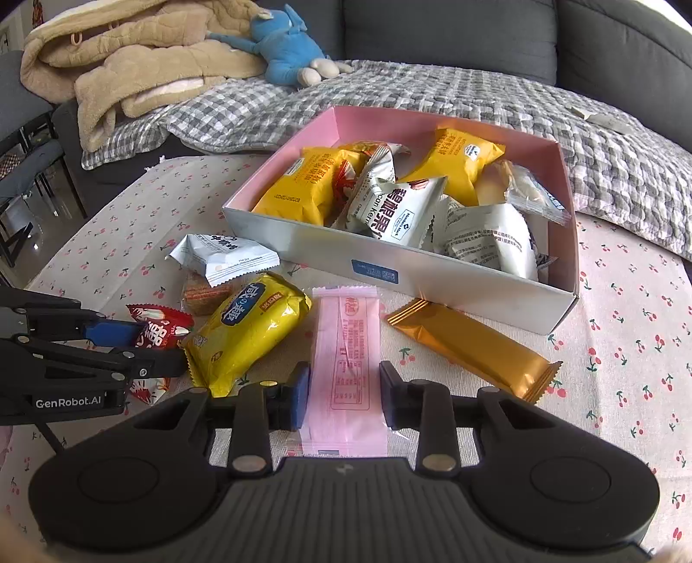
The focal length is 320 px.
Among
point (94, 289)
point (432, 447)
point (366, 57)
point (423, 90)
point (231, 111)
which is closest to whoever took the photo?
point (432, 447)

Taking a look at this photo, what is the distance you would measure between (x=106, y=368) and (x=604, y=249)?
39.9 centimetres

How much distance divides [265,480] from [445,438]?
40 millimetres

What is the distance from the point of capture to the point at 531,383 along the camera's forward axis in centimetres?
14.1

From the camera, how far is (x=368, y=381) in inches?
5.17

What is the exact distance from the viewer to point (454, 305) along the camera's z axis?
201 millimetres

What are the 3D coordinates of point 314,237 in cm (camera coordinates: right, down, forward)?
(-1.9, -3.8, 21.0)

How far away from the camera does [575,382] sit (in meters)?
0.158

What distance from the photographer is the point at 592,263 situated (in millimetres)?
225

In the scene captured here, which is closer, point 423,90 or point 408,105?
point 408,105

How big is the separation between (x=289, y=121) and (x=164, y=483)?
0.436 metres

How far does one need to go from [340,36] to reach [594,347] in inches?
36.04

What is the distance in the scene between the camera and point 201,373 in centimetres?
17.0

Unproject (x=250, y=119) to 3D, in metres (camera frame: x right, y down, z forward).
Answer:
(-0.147, -0.277, 0.442)

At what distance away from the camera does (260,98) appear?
0.524m

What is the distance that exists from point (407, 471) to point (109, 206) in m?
0.516

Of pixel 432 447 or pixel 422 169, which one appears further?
pixel 422 169

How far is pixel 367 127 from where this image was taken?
0.333 m

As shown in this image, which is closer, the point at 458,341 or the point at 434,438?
the point at 434,438

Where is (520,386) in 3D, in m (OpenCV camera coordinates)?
(0.089, 0.047, 0.140)

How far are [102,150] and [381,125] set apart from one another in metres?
0.700

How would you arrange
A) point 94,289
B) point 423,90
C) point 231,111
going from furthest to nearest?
point 231,111, point 423,90, point 94,289

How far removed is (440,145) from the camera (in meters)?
0.241
